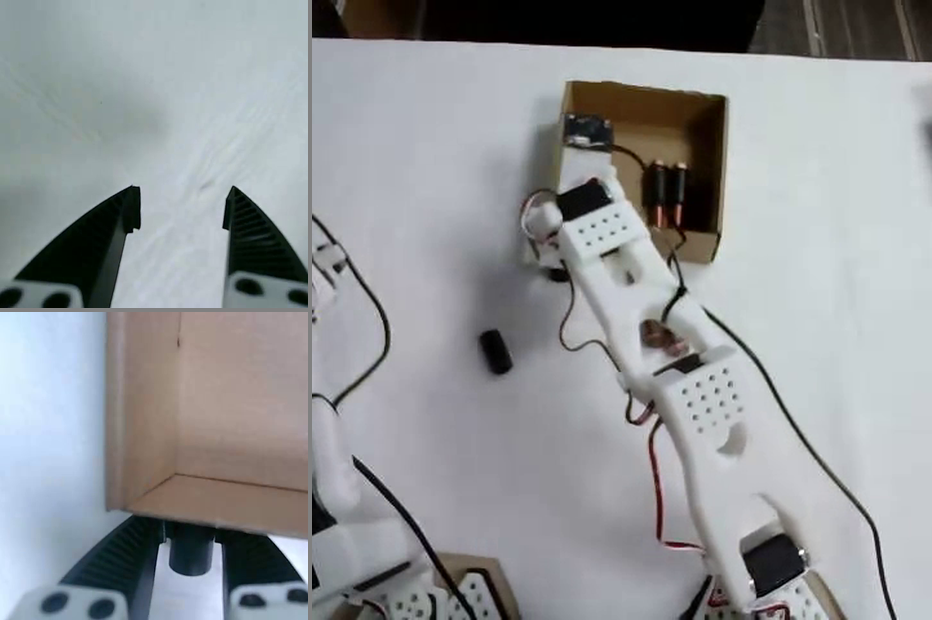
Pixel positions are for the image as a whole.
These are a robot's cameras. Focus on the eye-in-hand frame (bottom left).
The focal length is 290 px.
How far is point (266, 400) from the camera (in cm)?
11.1
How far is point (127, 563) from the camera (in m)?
0.092
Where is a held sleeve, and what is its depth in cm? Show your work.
Pixel: (190, 554)
Edges: (170, 548), (212, 552)
Size in the image = √((212 - 170)² + (552 - 548)²) = 42 px
Actual size ≈ 1.7 cm
Distance from the camera = focal length · actual size / size in the image = 290 · 1.7 / 42 = 11.7 cm
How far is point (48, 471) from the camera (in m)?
0.137
